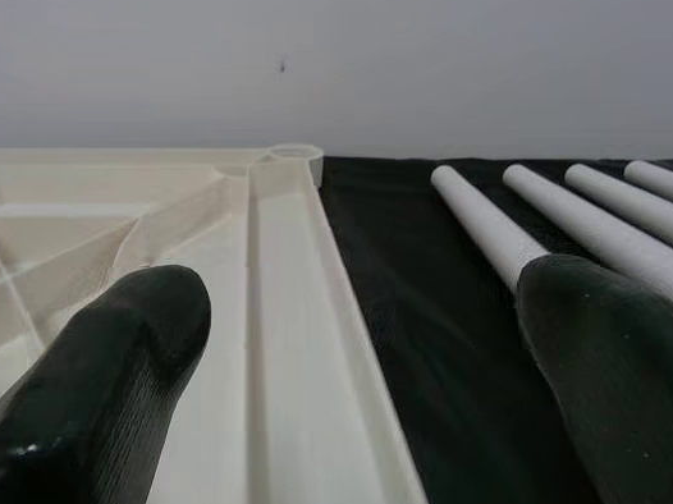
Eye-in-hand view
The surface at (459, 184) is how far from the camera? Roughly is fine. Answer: 18 inches.
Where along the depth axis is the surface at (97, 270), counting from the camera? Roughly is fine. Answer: 13 inches.
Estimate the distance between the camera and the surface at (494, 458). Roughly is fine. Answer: 8 inches.
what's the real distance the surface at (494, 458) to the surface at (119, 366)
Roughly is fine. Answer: 7 inches.
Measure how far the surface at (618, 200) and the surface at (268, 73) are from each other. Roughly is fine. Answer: 14 inches.
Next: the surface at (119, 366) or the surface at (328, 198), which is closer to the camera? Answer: The surface at (119, 366).
